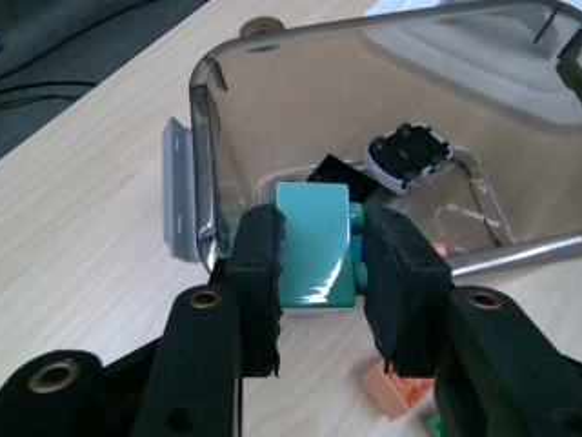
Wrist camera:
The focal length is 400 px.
Input: Work out how far the surface at (26, 81) is from the camera's viewpoint. Report lengths in centimeters. Digits only.
Output: 128.3
Input: Say which is more distant from the camera: the black brick near (339, 173) or the teal brick near (315, 243).
Output: black brick
Input: Which would the camera see as farther away: the surface at (486, 73) or the surface at (357, 173)?
Output: surface at (486, 73)
Input: How far back from the lens is the surface at (122, 190)? Report lengths in centimeters. Digits only.
Output: 34.6
Input: Which one is closer up, the surface at (379, 117) or the surface at (297, 323)?
Output: surface at (297, 323)
Input: camera to the surface at (48, 101) distance pls
Report lengths in centimeters. Digits only.
Output: 124.1
Input: I want to know how far the black brick near (339, 173) is from the teal brick near (315, 243). Report lengths in centimeters. Digits only.
Output: 21.0
